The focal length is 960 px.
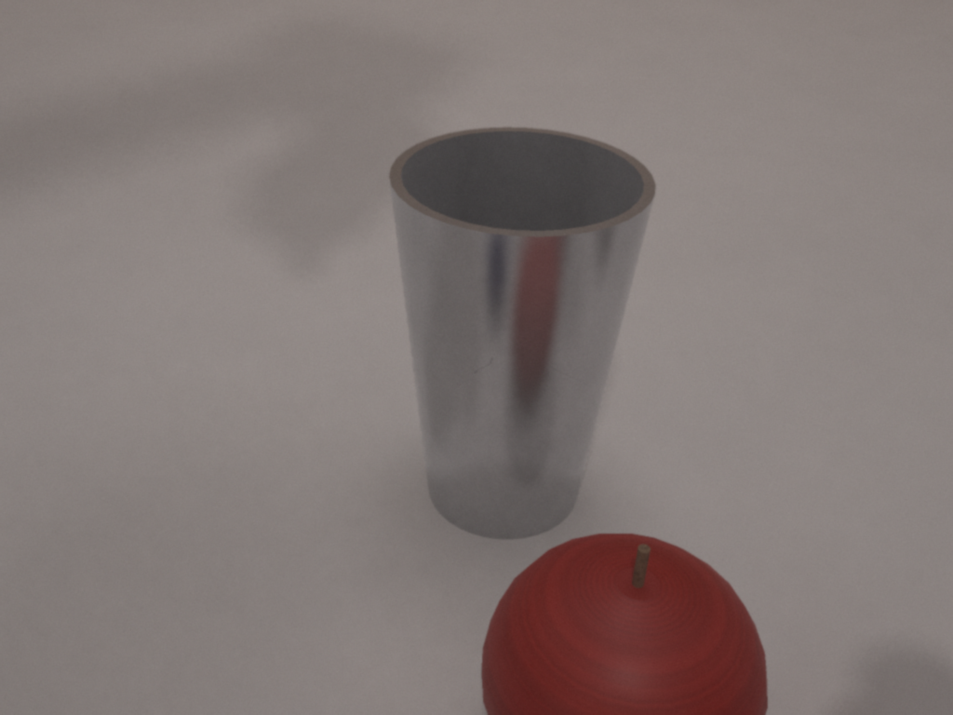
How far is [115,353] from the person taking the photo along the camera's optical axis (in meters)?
0.36

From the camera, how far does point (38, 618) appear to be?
0.850ft

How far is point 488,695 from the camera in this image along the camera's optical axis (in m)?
0.21

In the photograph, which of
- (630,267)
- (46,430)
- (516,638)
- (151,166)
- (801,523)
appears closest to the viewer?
(516,638)

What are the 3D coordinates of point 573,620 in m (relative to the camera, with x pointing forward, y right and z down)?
(0.194, 0.020, 0.053)

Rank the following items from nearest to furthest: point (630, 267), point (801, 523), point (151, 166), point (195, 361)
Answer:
point (630, 267) < point (801, 523) < point (195, 361) < point (151, 166)

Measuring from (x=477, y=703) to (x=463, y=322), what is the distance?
0.10 meters

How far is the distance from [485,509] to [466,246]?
0.09m

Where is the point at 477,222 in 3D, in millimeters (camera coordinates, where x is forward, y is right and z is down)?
(286, 0, -40)

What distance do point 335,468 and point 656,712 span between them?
0.15m

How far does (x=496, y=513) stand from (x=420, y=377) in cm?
4.7

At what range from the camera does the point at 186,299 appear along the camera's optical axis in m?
0.40

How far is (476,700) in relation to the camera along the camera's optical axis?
24.2 cm

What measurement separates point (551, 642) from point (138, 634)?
123mm

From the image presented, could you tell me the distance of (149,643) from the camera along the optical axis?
0.25 m

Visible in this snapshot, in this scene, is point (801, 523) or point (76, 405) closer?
point (801, 523)

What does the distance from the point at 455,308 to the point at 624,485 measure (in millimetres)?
104

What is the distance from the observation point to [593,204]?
275 millimetres

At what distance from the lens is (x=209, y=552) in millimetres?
281

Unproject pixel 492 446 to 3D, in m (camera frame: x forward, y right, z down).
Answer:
(0.265, 0.004, 0.025)

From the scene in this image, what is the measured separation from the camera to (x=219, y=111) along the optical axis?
578 mm

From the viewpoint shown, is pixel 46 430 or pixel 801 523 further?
pixel 46 430

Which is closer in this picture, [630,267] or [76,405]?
[630,267]
